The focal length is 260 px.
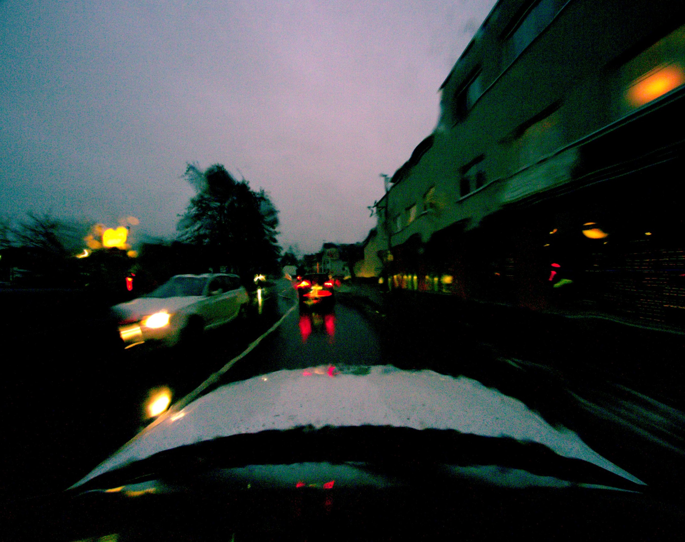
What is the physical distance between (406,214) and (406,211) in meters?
0.26

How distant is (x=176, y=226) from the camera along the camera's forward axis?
108 ft

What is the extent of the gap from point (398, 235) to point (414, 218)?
275 centimetres

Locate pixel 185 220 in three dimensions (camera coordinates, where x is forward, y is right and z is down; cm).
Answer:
(3365, -2120, -633)

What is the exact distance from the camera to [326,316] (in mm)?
12645

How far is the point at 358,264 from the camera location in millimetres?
39331

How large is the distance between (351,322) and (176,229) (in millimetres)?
34006

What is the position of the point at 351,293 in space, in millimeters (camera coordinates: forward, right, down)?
(18165, 269, 1665)

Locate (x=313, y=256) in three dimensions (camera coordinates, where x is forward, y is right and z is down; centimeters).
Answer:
(1266, -167, -61)

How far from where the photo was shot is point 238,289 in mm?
8025

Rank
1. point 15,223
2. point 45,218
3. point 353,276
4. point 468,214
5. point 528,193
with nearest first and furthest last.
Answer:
point 528,193 → point 468,214 → point 15,223 → point 45,218 → point 353,276

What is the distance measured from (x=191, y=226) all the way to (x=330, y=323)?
29.2 meters

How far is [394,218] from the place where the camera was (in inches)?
829

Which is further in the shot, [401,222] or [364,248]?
[364,248]

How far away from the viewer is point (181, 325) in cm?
491

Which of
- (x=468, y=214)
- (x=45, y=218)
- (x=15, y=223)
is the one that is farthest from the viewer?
(x=45, y=218)

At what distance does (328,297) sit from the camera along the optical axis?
12.7 m

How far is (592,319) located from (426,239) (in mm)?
9060

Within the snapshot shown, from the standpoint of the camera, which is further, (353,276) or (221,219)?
(353,276)

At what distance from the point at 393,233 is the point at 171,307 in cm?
1802

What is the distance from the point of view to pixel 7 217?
1591cm

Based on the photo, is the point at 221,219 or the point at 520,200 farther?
the point at 221,219

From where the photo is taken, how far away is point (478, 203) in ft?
33.0
